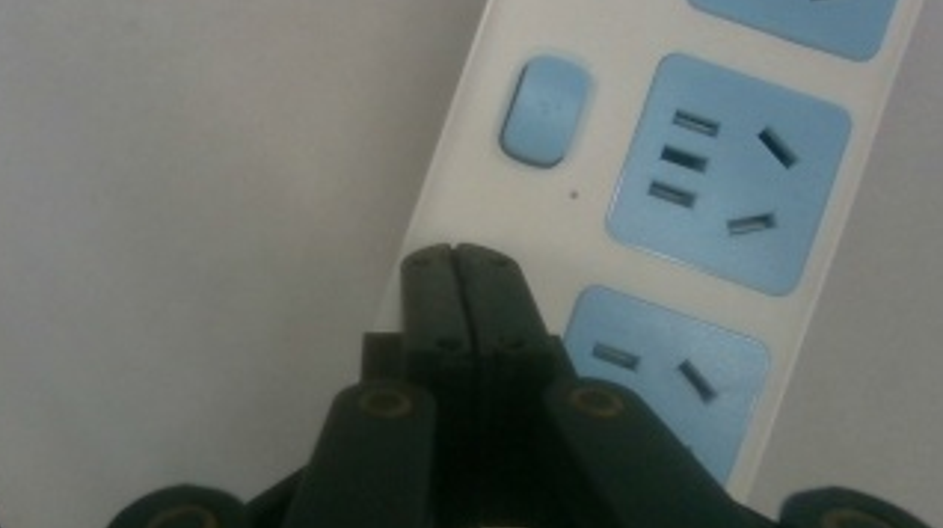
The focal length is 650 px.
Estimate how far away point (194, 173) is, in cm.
14.2
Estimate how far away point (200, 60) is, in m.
0.142
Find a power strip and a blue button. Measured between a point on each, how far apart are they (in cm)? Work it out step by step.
Power strip: pixel (695, 25), depth ≈ 10.9 cm
Blue button: pixel (553, 90), depth ≈ 10.8 cm
Offset across the image ≈ 2.7 cm
Depth offset = 10.9 - 10.8 = 0.1 cm
Distance = √(offset across the image² + depth offset²) = √(2.7² + 0.1²) = 2.7 cm
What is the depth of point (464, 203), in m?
0.111
